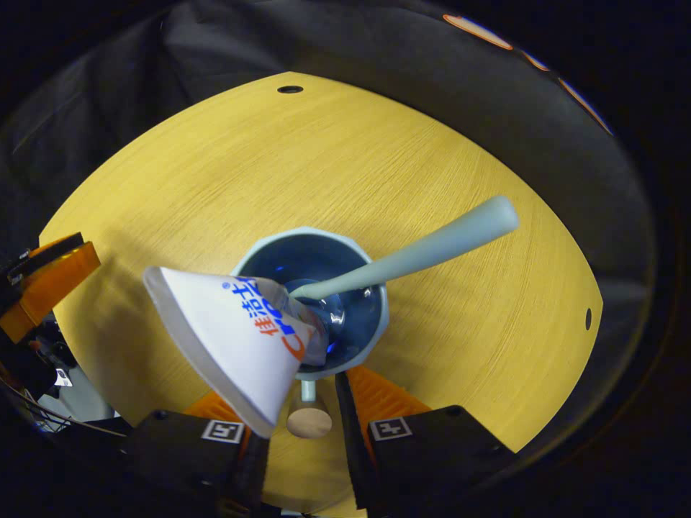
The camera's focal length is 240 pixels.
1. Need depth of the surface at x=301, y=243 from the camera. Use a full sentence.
The surface at x=301, y=243 lies at roughly 0.118 m from the camera.
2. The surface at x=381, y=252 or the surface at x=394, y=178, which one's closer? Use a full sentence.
In this photo, of the surface at x=394, y=178 and the surface at x=381, y=252, the one closer to the camera is the surface at x=381, y=252.
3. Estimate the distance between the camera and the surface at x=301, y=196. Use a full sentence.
The distance between the lens and the surface at x=301, y=196 is 0.231 m.
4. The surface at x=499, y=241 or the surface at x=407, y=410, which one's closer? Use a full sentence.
Of the surface at x=407, y=410 and the surface at x=499, y=241, the one in front from the camera's view is the surface at x=407, y=410.
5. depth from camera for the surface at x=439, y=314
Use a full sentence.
The camera is separated from the surface at x=439, y=314 by 0.205 m.
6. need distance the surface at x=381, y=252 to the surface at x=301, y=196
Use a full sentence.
The real-world distance between the surface at x=381, y=252 and the surface at x=301, y=196 is approximately 0.105 m.
